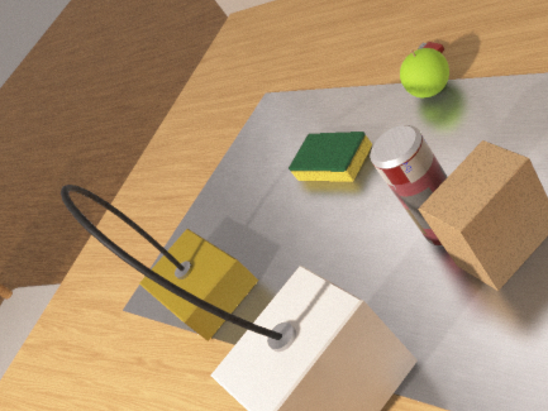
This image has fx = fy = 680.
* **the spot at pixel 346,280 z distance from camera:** 74.7 centimeters
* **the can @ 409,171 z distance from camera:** 62.2 centimeters
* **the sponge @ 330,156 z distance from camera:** 86.3 centimeters
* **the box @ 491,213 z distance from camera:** 57.9 centimeters
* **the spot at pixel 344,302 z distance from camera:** 57.0 centimeters
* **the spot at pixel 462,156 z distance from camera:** 76.6 centimeters
